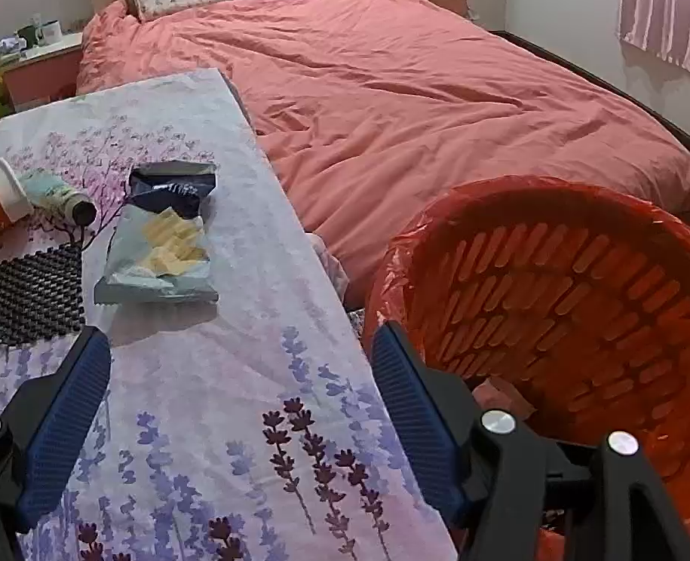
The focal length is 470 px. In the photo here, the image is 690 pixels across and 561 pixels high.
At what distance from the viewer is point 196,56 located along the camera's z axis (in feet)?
3.94

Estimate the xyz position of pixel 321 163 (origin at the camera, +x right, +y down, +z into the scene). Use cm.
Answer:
(-3.7, -19.9, 77.7)

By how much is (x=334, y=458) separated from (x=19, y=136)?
42.5cm

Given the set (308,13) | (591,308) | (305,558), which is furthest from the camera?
(308,13)

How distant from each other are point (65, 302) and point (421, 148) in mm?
683

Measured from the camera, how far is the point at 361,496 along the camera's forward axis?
161 millimetres

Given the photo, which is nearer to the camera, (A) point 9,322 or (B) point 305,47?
(A) point 9,322

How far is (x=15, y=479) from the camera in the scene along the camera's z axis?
0.194 ft

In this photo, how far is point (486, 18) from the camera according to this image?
101.93 inches

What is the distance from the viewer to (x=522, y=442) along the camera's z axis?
0.08m

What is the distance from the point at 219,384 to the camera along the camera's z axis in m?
0.19

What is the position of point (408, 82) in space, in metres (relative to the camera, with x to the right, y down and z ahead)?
(0.169, -0.469, 1.054)

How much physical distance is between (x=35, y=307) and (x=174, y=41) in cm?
145.8

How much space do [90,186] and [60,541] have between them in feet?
0.83

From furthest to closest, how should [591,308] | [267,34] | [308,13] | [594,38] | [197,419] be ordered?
[594,38] > [308,13] > [267,34] > [591,308] > [197,419]

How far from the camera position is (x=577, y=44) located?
2.23m

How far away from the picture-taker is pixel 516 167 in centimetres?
77.0

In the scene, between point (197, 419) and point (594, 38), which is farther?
point (594, 38)

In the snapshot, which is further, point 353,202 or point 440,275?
point 353,202

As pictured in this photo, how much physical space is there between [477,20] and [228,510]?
3.10m

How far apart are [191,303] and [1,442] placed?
166mm

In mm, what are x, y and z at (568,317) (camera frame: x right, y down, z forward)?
(200, 38, 380)

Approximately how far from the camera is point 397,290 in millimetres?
248
